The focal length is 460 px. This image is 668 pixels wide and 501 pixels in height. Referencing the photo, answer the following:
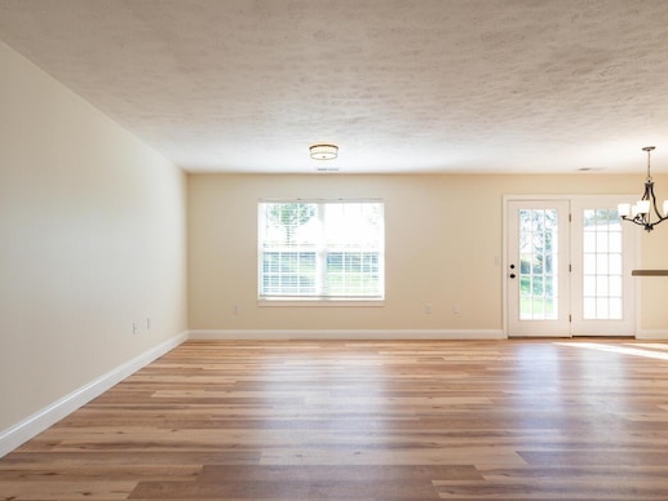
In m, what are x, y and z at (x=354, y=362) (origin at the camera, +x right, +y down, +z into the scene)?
(0.22, 1.23, 5.04)

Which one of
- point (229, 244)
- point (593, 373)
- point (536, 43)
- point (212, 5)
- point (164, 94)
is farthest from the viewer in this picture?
point (229, 244)

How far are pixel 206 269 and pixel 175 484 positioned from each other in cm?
451

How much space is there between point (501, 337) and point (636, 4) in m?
5.09

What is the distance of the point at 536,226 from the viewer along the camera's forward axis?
6.80 metres

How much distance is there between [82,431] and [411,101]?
330cm

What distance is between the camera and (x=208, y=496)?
6.92 feet

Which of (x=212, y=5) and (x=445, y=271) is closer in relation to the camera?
(x=212, y=5)

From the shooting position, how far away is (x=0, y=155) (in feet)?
8.24

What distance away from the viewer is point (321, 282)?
6.68m

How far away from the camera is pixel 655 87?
3430mm

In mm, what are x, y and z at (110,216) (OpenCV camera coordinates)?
(-1983, -303, 3960)

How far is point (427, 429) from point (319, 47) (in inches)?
96.9

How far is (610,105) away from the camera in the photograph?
3.80m

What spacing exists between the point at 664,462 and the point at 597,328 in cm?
469

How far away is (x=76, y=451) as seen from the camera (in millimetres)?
2580

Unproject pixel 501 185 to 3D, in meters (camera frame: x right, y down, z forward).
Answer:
(2.41, -0.94, 6.78)

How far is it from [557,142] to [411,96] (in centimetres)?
231

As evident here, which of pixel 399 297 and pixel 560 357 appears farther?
pixel 399 297

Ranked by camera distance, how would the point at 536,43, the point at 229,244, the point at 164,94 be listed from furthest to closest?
the point at 229,244 > the point at 164,94 > the point at 536,43

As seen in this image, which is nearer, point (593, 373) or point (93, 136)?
point (93, 136)

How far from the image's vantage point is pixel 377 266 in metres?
6.73

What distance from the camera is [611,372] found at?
4.66 m
